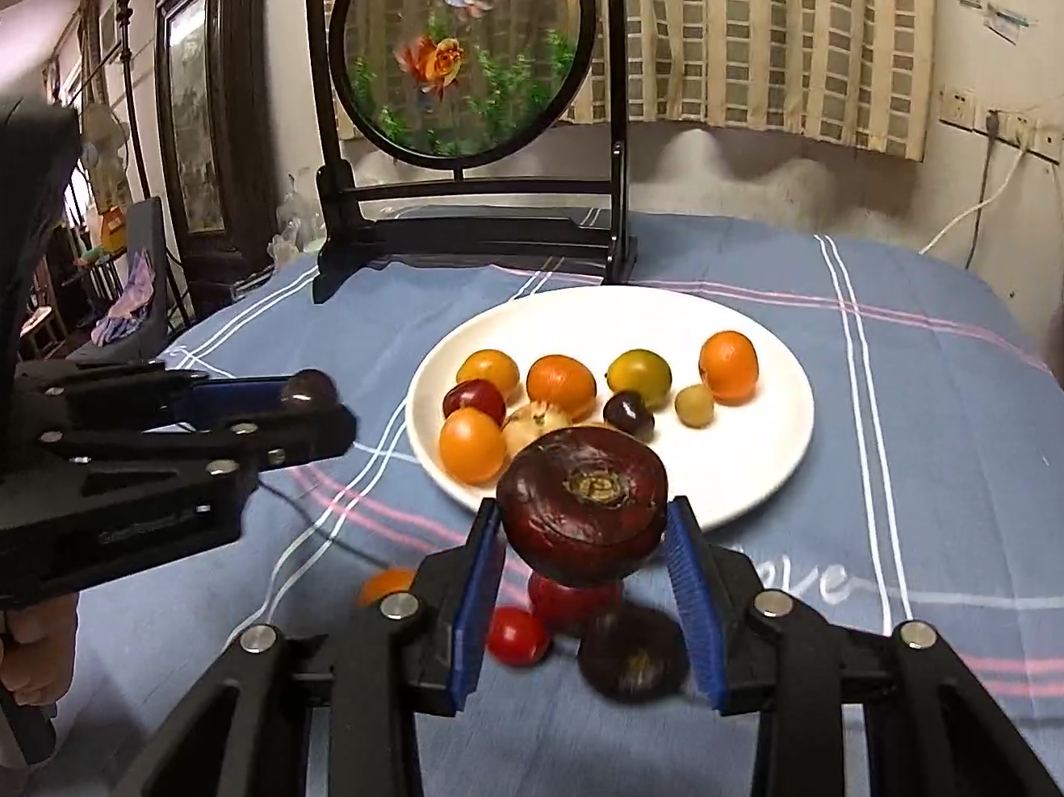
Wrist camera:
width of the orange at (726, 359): 3.9 centimeters.
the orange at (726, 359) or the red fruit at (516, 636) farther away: The orange.
